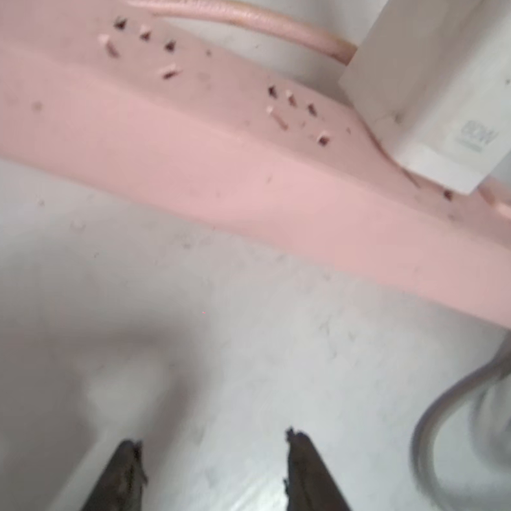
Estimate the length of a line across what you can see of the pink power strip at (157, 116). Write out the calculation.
Actual size: about 4.3 cm
Edge pixels: (129, 198), (186, 32)
Size in pixels = sqrt((186 - 129)^2 + (198 - 32)^2) = 176 px
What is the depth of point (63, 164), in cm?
9.7
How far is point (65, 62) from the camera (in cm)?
8.5
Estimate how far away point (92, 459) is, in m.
0.109
